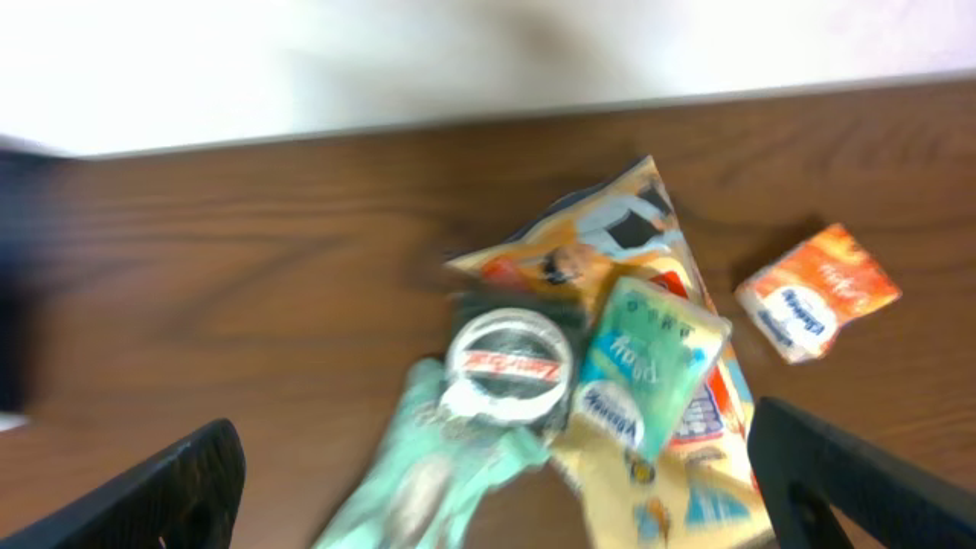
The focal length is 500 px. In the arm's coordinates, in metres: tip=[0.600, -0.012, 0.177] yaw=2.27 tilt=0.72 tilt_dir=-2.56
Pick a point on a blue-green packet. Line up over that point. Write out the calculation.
Blue-green packet: pixel (659, 342)
Spot straight below the gripper: (453, 431)
Offset right in the picture ≈ 0.086 m
Offset up in the picture ≈ 0.037 m
Picture right, in the arm's axes = (cos(yaw), sin(yaw)) = (cos(2.27), sin(2.27)) = (-0.644, 0.765)
Picture up, in the arm's axes = (-sin(yaw), cos(yaw)) = (-0.765, -0.644)
Move = offset right × picture right + offset up × picture up = 0.086 × (-0.644, 0.765) + 0.037 × (-0.765, -0.644) = (-0.084, 0.042) m
Target = tip + move = (0.600, -0.012) + (-0.084, 0.042) = (0.516, 0.030) m
Distance to move = √((-0.084)² + 0.042²) = 0.094 m
Already lined up (within 0.02 m)? 0.094 ≥ 0.02, so no
